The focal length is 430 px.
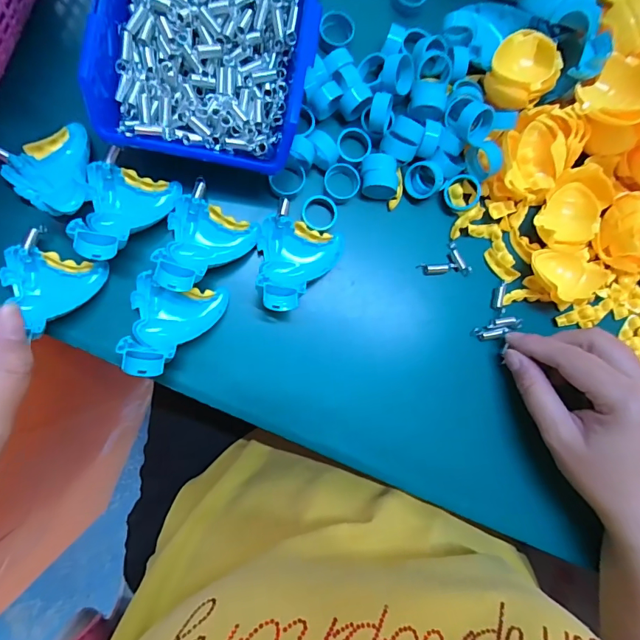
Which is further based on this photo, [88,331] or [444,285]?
[444,285]

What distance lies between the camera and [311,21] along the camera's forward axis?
253 millimetres

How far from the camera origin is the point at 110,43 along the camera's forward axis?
25.3 centimetres

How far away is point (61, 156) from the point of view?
0.28 metres

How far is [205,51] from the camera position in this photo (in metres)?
0.27

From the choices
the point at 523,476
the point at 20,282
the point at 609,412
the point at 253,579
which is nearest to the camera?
the point at 253,579

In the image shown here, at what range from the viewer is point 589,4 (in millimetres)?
281

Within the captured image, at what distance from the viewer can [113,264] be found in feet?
0.94

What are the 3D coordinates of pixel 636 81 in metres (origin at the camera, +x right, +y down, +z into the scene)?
(0.205, -0.155, 0.276)

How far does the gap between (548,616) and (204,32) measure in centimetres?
37.2

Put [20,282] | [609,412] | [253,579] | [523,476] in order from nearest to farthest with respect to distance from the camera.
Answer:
1. [253,579]
2. [609,412]
3. [20,282]
4. [523,476]

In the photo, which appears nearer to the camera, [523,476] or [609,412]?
[609,412]

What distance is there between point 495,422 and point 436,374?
0.185 ft

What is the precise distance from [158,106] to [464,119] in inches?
7.79

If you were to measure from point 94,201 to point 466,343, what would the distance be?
279mm

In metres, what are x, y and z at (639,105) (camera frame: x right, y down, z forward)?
(0.207, -0.139, 0.275)

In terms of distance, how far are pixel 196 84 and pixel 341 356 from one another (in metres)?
0.20

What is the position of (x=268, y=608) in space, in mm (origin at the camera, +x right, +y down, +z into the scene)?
(-23, 129, 190)

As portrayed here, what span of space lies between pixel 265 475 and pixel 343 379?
0.371 ft

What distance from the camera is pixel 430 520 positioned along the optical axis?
1.027 feet

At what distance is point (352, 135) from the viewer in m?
0.32

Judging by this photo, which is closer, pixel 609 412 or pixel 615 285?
pixel 609 412

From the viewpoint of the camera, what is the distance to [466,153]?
31.0cm
